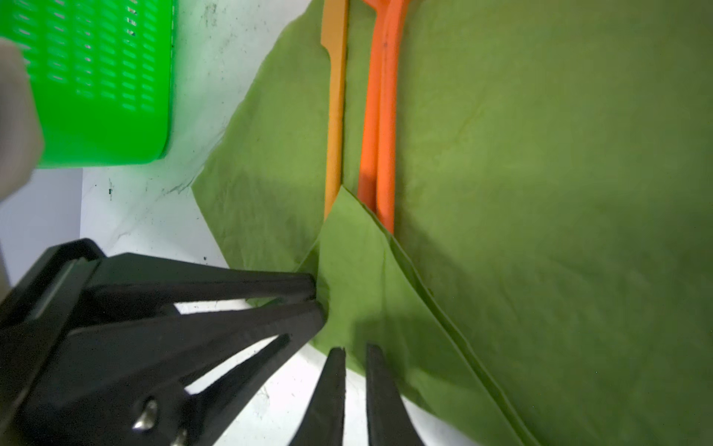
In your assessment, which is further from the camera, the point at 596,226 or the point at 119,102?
the point at 119,102

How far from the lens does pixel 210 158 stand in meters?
0.170

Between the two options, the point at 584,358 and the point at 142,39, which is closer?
the point at 584,358

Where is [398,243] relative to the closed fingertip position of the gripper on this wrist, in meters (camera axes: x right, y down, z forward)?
(0.019, -0.041, 0.002)

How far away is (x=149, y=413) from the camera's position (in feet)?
0.258

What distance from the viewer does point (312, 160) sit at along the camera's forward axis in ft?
0.400

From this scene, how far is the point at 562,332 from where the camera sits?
0.070 m

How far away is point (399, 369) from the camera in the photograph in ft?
0.297

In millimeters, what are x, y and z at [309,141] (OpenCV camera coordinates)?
(-21, -35, 123)

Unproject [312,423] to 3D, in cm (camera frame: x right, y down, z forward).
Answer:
(-1.0, 4.7, 6.1)

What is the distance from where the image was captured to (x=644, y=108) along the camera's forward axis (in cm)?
6.2

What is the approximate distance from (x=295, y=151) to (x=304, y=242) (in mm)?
43

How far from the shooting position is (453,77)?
86mm

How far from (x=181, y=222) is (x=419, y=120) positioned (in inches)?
8.24

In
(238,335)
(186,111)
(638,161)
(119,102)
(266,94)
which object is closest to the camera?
(638,161)

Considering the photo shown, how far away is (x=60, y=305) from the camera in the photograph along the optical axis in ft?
0.259

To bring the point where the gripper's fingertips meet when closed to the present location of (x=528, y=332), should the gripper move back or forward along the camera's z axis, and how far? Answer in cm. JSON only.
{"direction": "back", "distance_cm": 2.0}

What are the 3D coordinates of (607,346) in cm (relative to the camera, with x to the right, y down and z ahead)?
(6.6, 3.2, 6.5)

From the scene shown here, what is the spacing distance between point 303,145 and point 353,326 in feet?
0.270

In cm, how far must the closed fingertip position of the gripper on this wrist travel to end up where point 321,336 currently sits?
2.5

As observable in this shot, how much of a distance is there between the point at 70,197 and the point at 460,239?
65.2 centimetres

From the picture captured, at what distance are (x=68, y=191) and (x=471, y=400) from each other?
25.96 inches

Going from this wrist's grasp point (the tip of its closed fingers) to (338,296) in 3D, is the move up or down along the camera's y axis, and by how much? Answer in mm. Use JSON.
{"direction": "up", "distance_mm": 19}

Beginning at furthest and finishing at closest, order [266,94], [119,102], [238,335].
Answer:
[119,102], [266,94], [238,335]

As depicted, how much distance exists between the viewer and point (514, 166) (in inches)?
2.99

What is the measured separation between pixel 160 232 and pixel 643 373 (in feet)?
1.008
